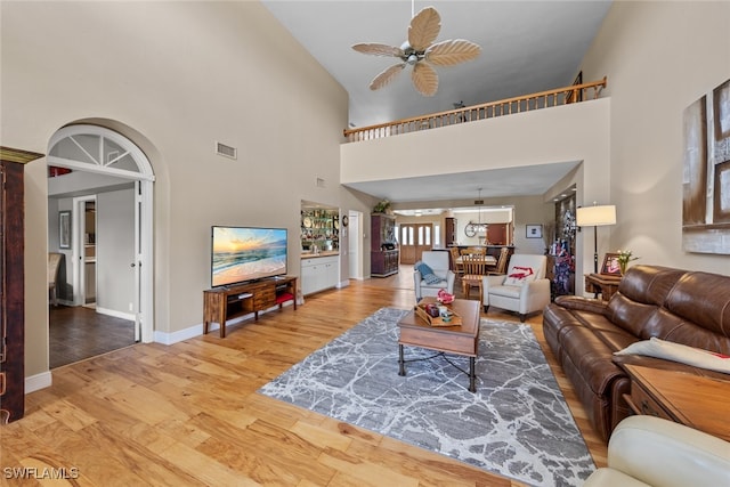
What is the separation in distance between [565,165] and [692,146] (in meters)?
2.60

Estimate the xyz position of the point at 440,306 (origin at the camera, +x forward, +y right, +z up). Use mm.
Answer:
(2723, 757, -626)

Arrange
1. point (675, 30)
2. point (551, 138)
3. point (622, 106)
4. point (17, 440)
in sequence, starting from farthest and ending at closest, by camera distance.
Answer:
1. point (551, 138)
2. point (622, 106)
3. point (675, 30)
4. point (17, 440)

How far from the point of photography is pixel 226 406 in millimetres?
2027

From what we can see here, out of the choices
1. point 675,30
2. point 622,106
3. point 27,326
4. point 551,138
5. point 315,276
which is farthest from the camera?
point 315,276

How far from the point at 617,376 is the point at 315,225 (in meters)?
5.61

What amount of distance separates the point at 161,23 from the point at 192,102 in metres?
0.81

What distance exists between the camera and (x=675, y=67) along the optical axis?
2.64 meters

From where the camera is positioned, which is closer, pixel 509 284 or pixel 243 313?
pixel 243 313

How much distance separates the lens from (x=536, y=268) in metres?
4.34

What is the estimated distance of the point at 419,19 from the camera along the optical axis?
7.59ft

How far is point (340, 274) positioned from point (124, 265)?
13.3 ft

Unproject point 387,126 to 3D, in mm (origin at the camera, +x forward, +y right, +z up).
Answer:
(6180, 504, 2661)

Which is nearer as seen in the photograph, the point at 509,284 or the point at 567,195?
the point at 509,284

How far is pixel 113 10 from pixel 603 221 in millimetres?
5963

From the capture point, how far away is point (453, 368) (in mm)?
2574

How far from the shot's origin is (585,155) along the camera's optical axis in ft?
14.4

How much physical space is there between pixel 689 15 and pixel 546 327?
3.14 metres

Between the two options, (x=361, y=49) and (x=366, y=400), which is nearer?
(x=366, y=400)

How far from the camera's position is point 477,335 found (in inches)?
88.1

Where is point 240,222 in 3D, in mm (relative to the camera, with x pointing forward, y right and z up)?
(4066, -1861, 306)

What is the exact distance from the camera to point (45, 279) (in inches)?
90.5

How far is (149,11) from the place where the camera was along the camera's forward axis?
3006mm
